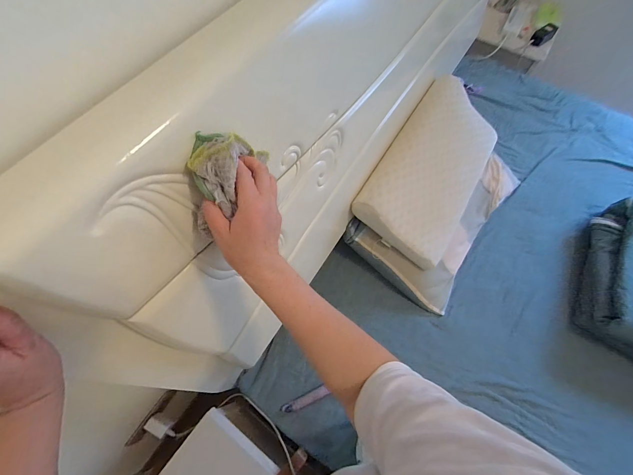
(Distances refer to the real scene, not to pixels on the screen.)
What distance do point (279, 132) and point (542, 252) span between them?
1057mm

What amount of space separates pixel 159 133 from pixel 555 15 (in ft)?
6.154

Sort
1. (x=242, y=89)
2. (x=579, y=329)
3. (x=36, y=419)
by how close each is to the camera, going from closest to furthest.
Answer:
1. (x=36, y=419)
2. (x=242, y=89)
3. (x=579, y=329)

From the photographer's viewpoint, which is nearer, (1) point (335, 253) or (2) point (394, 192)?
(2) point (394, 192)

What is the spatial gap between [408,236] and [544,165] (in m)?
0.768

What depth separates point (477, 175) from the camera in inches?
37.71

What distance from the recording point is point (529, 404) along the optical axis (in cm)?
85.5

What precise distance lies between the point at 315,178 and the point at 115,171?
0.365m

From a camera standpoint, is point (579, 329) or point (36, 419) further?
point (579, 329)

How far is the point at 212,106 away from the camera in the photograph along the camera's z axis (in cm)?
32.4

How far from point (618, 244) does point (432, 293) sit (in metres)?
0.591

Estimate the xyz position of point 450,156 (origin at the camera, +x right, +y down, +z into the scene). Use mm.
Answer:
(413, -248, 877)

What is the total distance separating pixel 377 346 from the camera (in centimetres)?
34.2

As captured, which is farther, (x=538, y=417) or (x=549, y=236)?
(x=549, y=236)

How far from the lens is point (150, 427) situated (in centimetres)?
78.4

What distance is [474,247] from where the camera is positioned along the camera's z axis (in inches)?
39.73

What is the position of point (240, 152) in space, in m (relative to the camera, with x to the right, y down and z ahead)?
(-0.088, -0.099, 0.333)

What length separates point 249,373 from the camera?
0.819 metres

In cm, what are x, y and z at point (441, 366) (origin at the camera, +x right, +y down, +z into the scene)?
(39.1, 40.5, 89.3)

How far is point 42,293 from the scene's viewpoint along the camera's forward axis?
0.785ft

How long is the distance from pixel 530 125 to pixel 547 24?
1.834ft

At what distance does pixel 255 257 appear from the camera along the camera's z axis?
1.050ft

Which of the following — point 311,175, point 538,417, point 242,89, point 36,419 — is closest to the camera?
point 36,419
